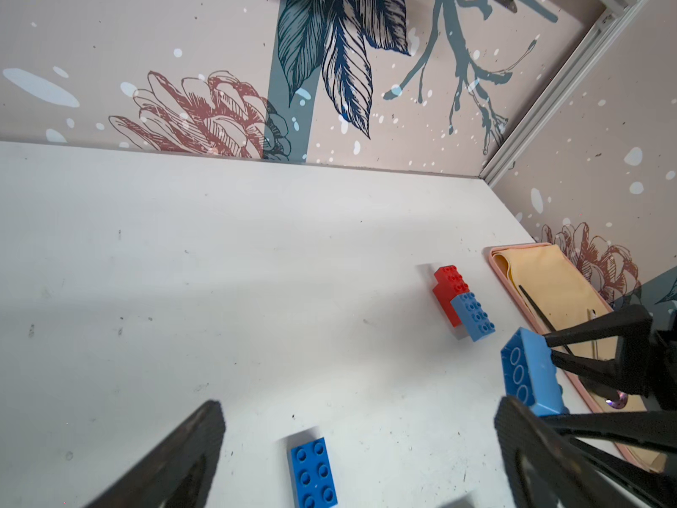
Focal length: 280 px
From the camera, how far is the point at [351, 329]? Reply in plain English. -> I'd say 36.9cm.
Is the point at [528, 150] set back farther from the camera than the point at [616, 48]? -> Yes
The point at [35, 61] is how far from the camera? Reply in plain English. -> Roughly 36.2cm.
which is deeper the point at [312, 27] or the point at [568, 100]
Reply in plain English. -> The more distant is the point at [568, 100].
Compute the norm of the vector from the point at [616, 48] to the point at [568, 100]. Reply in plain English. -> Best guess: 11.3cm.
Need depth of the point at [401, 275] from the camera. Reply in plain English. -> I'd estimate 45.8cm.
